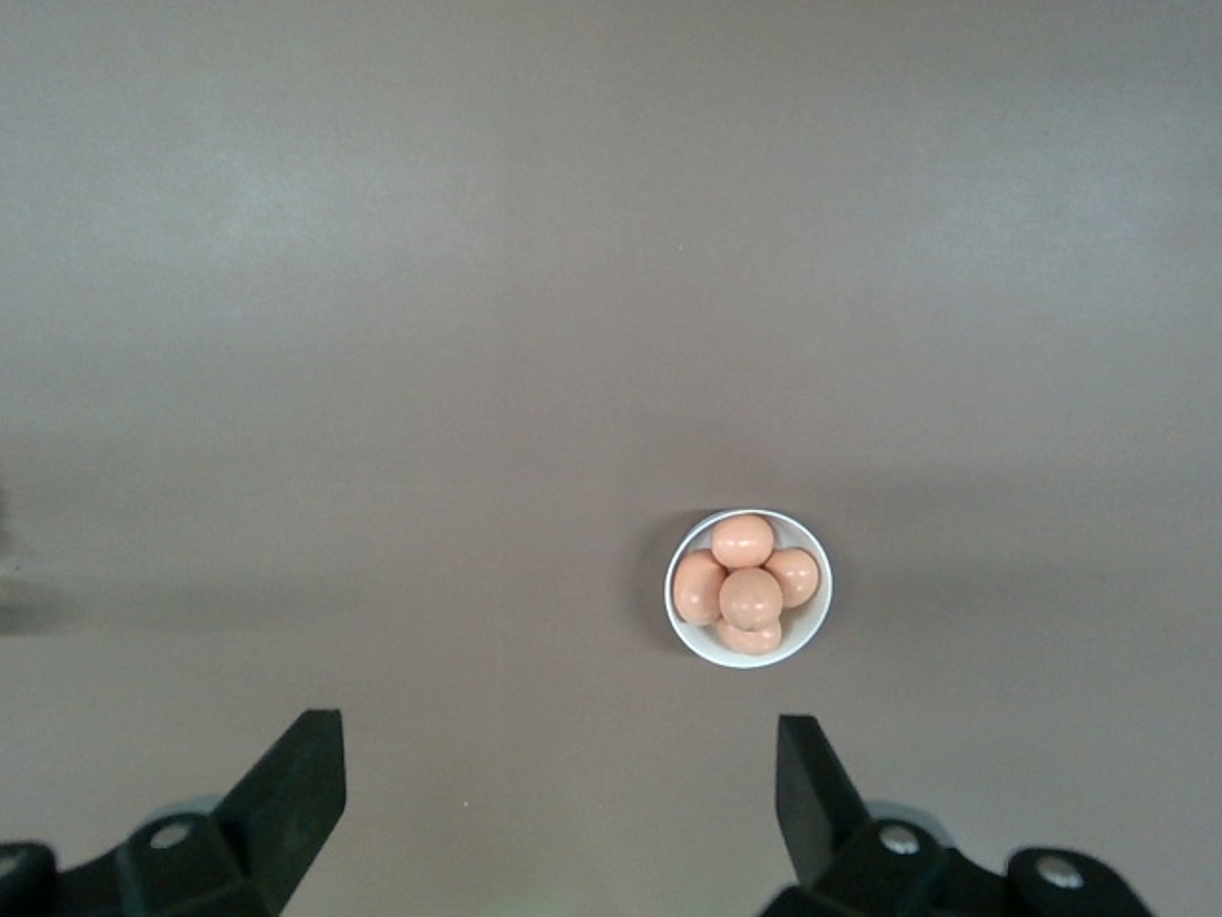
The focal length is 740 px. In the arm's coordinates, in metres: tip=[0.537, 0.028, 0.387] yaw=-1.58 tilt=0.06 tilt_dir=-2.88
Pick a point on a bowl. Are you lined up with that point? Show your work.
Bowl: at (799, 621)
Spot straight below the gripper: (587, 451)
Offset right in the image ≈ 0.153 m
Offset up in the image ≈ -0.123 m
Image right, in the arm's axes = (cos(yaw), sin(yaw)) = (cos(-1.58), sin(-1.58)) = (-0.009, -1.000)
Image up, in the arm's axes = (-sin(yaw), cos(yaw)) = (1.000, -0.009)
Move = offset right × image right + offset up × image up = 0.153 × (-0.009, -1.000) + (-0.123) × (1.000, -0.009) = (-0.124, -0.152) m
Goal = tip + move = (0.537, 0.028) + (-0.124, -0.152) = (0.413, -0.124) m
Length of the move = √((-0.124)² + (-0.152)²) = 0.196 m
Lined up (within 0.02 m)? 0.196 ≥ 0.02, so no
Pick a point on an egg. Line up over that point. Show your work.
Egg: at (739, 535)
Spot straight below the gripper: (587, 451)
Offset right in the image ≈ 0.105 m
Offset up in the image ≈ -0.053 m
Image right, in the arm's axes = (cos(yaw), sin(yaw)) = (cos(-1.58), sin(-1.58)) = (-0.009, -1.000)
Image up, in the arm's axes = (-sin(yaw), cos(yaw)) = (1.000, -0.009)
Move = offset right × image right + offset up × image up = 0.105 × (-0.009, -1.000) + (-0.053) × (1.000, -0.009) = (-0.054, -0.105) m
Goal = tip + move = (0.537, 0.028) + (-0.054, -0.105) = (0.483, -0.077) m
Length of the move = √((-0.054)² + (-0.105)²) = 0.118 m
Lined up before moving (within 0.02 m)? 0.118 ≥ 0.02, so no
